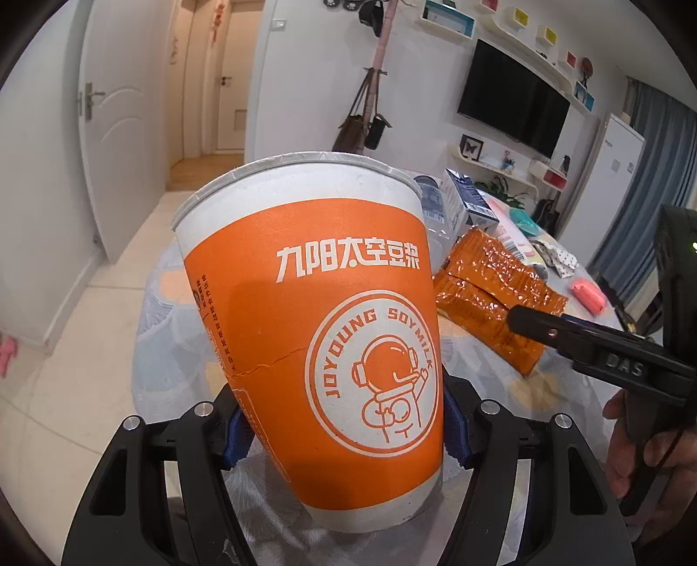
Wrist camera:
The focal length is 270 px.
Input: Can you tell me whether the spot at (x=484, y=424) or the orange wrapper near (x=492, y=288) is closer to the camera?
[A] the spot at (x=484, y=424)
[B] the orange wrapper near (x=492, y=288)
Output: A
Input: Say whether the orange cup near (x=331, y=331) is located less than 0.04 m from the camera that shot this.
[A] No
[B] Yes
Output: A
Input: Check whether the distance from the camera to the spot at (x=438, y=162) is below 3 m.
[A] No
[B] Yes
Output: B
Input: How far apart are the orange cup near (x=331, y=331) and the orange wrapper near (x=492, y=288) in real space, point to point?
[A] 0.16 m
[B] 0.04 m
[C] 0.08 m
[D] 0.31 m
Output: A
Input: Checking: how far is the spot at (x=164, y=234) from my camera right now?
[A] 1.41 m
[B] 0.76 m
Output: A
Input: I want to know how far the spot at (x=229, y=407) is from the camera.
[A] 0.05 m
[B] 0.08 m
Output: B
